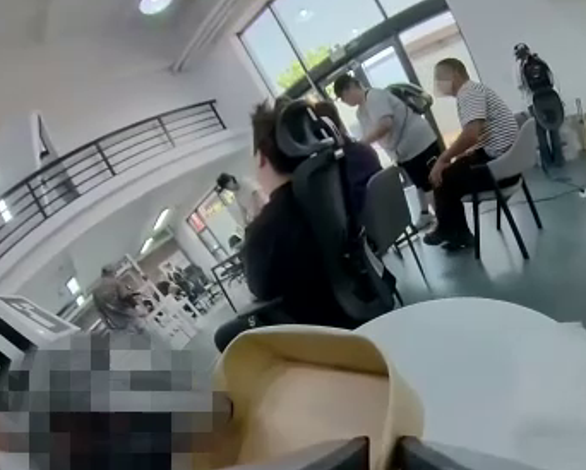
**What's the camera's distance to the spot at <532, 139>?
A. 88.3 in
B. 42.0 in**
B

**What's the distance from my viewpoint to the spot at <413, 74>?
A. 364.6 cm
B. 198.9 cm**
A

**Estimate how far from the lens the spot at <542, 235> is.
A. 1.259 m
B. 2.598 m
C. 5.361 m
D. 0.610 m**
A

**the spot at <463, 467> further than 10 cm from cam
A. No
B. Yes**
A

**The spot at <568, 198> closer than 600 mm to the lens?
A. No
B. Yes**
A

